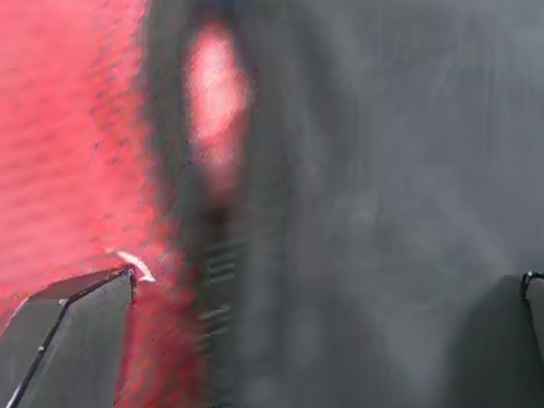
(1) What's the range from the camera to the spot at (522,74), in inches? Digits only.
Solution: 4.6
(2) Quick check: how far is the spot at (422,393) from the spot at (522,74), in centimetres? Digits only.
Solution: 6.4
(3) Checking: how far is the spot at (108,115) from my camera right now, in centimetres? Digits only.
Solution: 11.8
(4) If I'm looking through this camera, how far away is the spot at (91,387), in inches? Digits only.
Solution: 3.2
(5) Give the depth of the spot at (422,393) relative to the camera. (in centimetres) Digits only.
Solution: 9.8
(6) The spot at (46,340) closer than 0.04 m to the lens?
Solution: no
